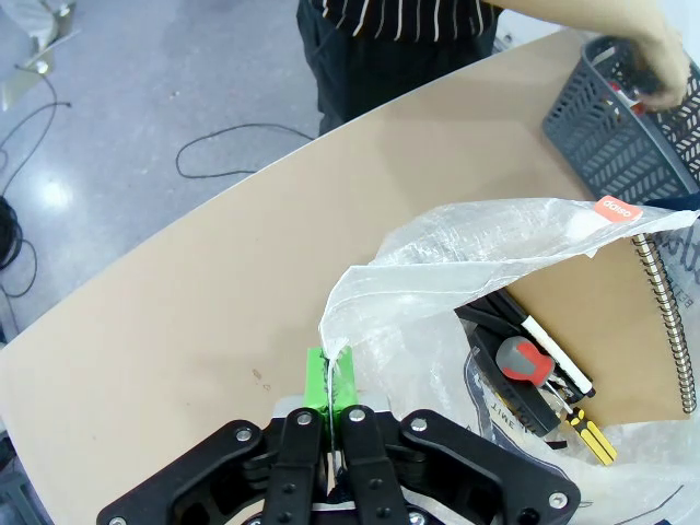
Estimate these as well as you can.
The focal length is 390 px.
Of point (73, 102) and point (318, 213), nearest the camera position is point (318, 213).
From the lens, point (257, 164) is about 1.35 metres away.
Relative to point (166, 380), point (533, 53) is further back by 0.11 metres.
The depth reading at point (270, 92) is 1.42 metres.
